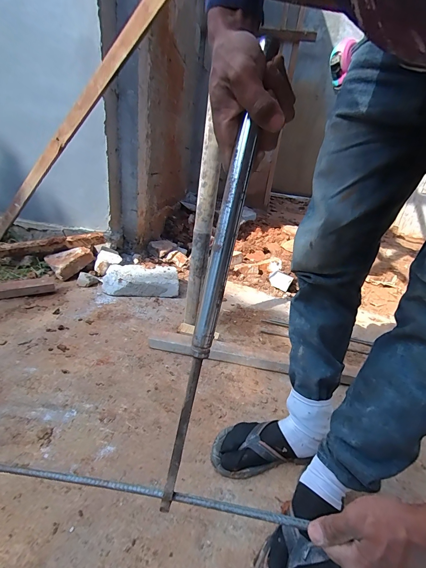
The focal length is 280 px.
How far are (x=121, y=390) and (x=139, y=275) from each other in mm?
605

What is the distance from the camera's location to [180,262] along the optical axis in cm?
172.1

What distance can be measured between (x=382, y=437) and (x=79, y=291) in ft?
3.897

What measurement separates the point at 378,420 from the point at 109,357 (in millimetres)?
732

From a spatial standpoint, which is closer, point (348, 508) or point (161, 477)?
point (348, 508)

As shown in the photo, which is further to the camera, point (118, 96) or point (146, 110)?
point (146, 110)

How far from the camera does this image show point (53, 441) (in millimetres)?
604

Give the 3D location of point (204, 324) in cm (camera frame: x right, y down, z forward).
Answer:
(-1.0, 4.9, 33.1)

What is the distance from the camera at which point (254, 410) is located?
75.8 cm

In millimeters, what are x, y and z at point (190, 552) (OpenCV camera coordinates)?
(-38, 450, 465)

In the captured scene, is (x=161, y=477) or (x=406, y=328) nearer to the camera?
(x=406, y=328)

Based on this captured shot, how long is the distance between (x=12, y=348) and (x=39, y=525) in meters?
0.544

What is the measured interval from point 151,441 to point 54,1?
1.596 m

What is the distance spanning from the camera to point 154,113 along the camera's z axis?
1601mm

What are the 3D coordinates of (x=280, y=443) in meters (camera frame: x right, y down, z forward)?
(0.145, 0.342, 0.596)

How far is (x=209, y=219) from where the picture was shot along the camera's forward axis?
88.2 cm

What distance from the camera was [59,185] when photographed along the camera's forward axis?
1293mm

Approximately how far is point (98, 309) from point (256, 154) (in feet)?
3.199

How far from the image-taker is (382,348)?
42.3 cm

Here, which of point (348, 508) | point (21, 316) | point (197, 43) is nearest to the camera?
point (348, 508)

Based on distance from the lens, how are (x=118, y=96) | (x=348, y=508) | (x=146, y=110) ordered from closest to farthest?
(x=348, y=508)
(x=118, y=96)
(x=146, y=110)

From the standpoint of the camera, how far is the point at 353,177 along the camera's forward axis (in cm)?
43.7

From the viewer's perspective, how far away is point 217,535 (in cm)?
49.0
